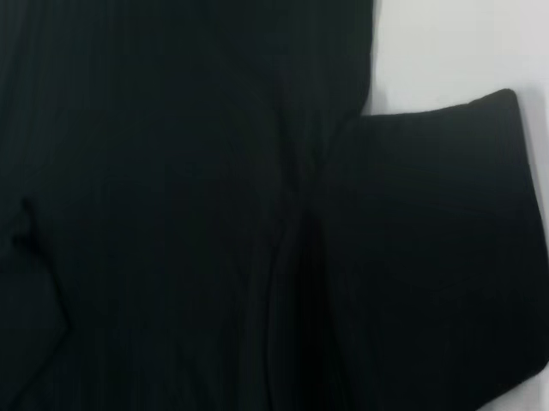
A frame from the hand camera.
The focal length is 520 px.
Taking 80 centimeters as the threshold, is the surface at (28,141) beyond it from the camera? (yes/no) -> No.
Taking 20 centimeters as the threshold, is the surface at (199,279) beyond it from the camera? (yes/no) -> Yes.
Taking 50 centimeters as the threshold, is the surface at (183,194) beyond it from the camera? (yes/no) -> No.
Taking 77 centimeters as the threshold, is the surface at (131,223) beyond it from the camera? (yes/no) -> No.
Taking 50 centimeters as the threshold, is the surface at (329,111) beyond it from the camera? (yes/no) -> No.
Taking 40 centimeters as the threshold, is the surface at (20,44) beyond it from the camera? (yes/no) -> Yes.
